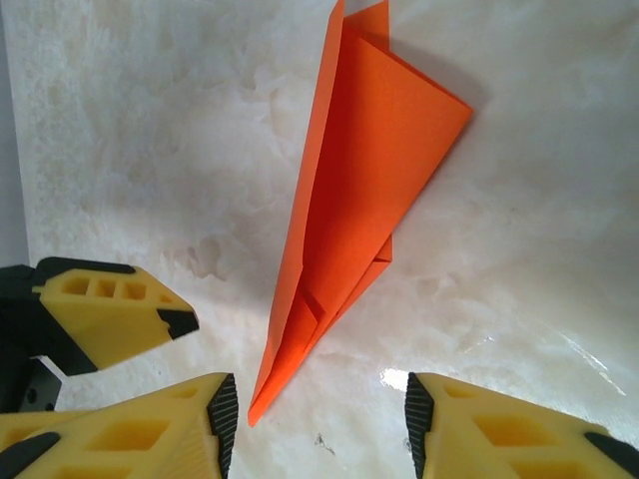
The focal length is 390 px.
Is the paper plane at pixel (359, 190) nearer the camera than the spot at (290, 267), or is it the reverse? the paper plane at pixel (359, 190)
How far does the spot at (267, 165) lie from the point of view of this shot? around 20.0 centimeters
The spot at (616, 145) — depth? around 10.4 centimeters
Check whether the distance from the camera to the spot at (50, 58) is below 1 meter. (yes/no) yes
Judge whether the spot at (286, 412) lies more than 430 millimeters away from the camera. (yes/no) no
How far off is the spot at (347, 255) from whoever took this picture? around 16.4 centimeters
